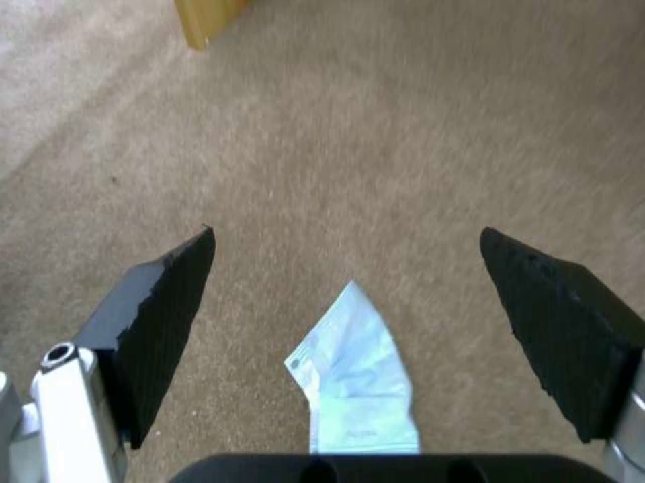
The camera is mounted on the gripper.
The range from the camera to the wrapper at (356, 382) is 27.8 centimeters.
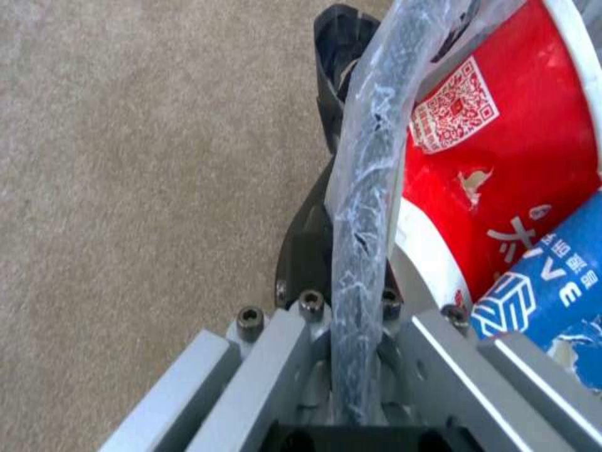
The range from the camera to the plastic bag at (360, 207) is 9.0 centimeters.
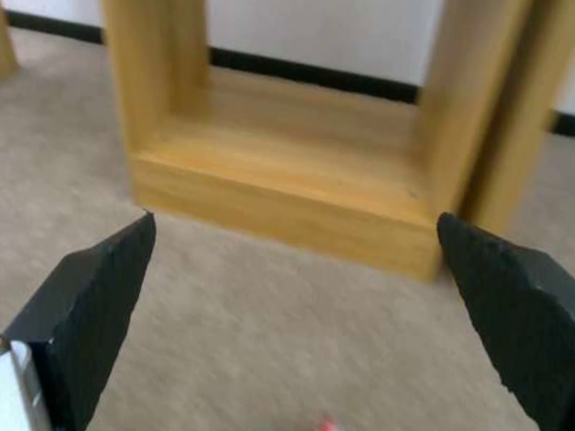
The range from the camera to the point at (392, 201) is 62.0 centimeters.
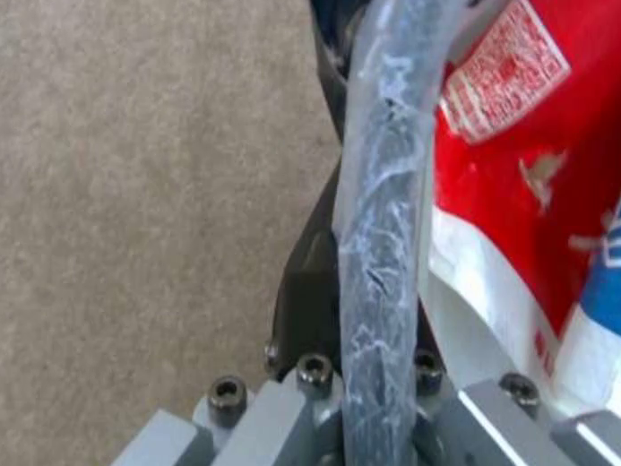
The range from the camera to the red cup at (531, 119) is 16.4 centimeters.
